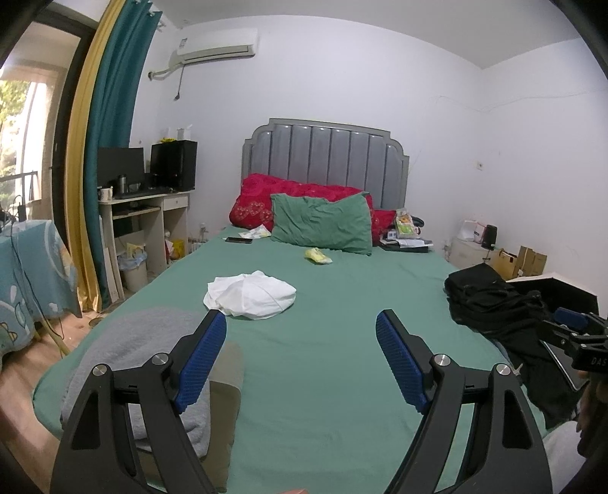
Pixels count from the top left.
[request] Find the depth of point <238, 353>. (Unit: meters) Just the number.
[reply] 0.43
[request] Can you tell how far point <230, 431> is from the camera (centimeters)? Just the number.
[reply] 27
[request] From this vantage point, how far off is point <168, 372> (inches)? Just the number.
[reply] 3
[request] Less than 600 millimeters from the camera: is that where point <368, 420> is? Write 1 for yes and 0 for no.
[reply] 1
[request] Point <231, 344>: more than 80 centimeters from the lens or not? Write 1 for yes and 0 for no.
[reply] 0
